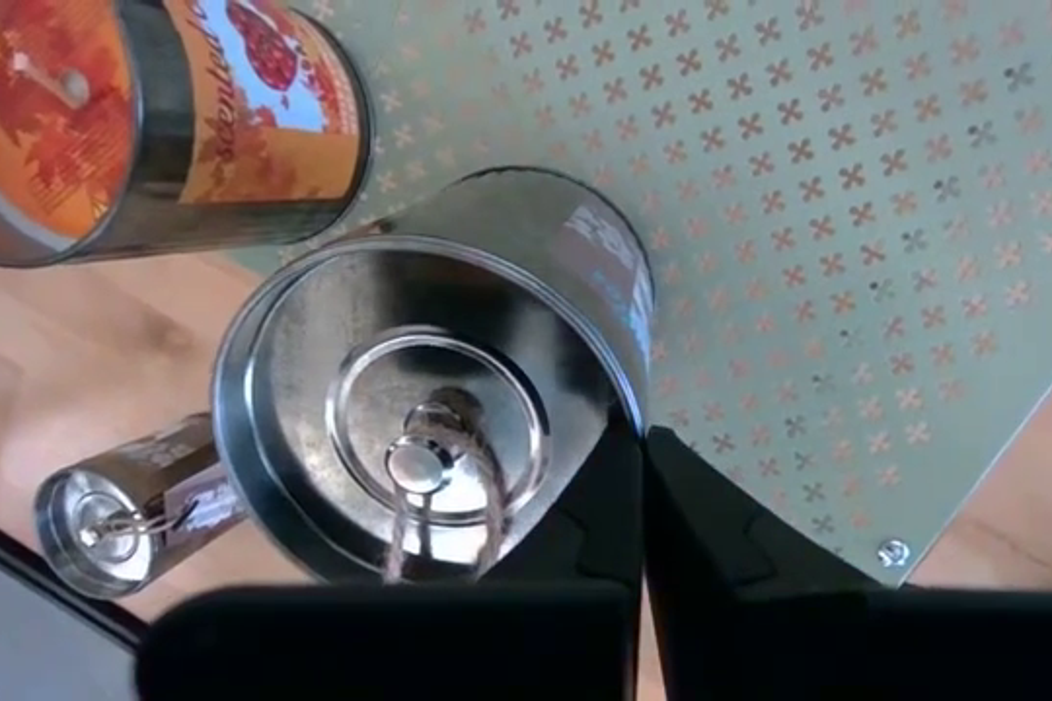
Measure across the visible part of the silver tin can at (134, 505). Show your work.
Physical size ≈ 7.1 cm
Edges: (112, 450), (163, 573)
Size in the image = √((163 - 112)² + (573 - 450)²) = 133 px
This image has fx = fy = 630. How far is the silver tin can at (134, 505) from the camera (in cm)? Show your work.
Distance from the camera = focal length · physical size / size in the image = 630 · 7.1 / 133 = 33.6 cm
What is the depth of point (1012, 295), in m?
0.18
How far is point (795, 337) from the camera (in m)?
0.19
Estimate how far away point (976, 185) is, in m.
0.17
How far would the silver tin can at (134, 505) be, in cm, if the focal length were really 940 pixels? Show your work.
Distance from the camera = focal length · physical size / size in the image = 940 · 7.1 / 133 = 50.2 cm
